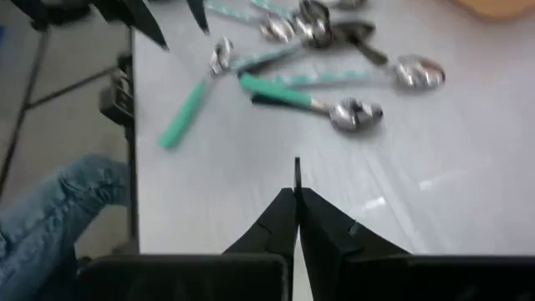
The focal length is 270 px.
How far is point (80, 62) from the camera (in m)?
2.154
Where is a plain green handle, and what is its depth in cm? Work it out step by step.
Position in the image: (173, 134)
Edge pixels: (164, 147), (207, 83)
Size in the image = sqrt((207 - 164)^2 + (147 - 83)^2) = 77 px
True size ≈ 11.3 cm
Depth = focal length * true size / size in the image = 270 * 11.3 / 77 = 39.6 cm
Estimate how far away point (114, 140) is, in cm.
164.0
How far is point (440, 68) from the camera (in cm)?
29.8
